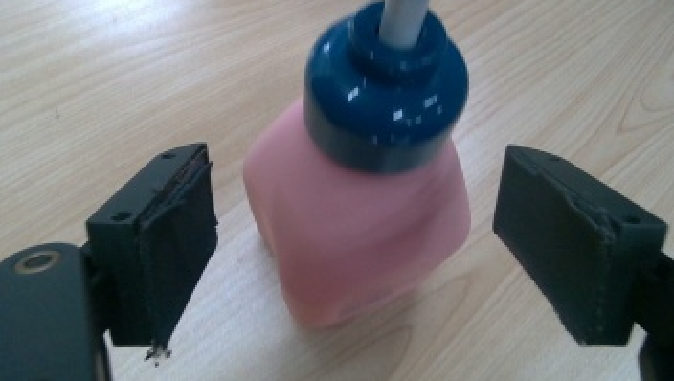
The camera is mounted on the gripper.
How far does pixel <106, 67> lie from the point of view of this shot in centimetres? 24.7cm
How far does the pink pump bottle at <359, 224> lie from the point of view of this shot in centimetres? 12.5cm
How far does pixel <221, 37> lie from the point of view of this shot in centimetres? 26.5cm
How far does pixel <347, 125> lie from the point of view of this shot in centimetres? 10.3cm
